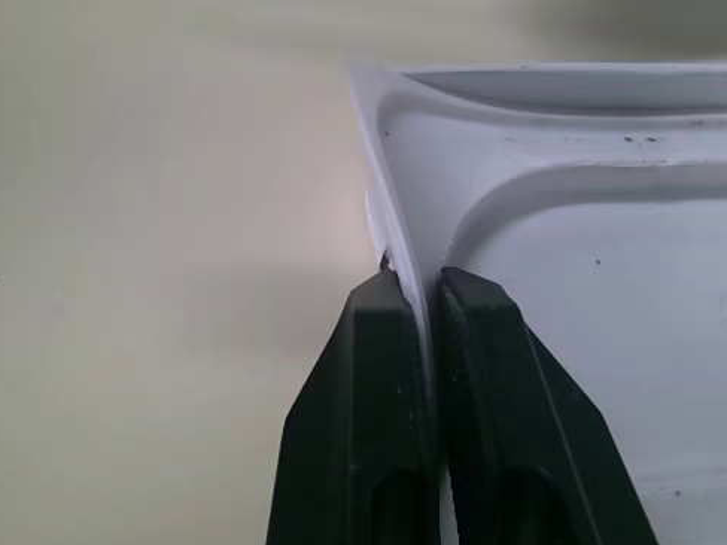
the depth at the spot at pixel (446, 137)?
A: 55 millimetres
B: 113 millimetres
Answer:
B
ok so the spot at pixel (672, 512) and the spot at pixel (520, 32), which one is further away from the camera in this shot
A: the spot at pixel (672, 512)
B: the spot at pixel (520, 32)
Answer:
B
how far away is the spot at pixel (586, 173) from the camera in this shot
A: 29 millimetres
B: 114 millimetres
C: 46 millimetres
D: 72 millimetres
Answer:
B
